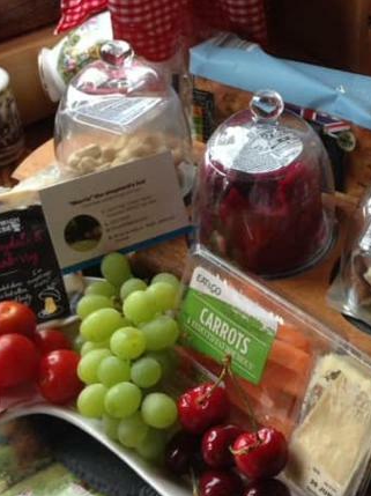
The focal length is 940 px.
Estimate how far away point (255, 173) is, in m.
0.929
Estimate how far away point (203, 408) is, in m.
0.819
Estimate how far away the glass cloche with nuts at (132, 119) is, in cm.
104.7
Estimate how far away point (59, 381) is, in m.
0.873
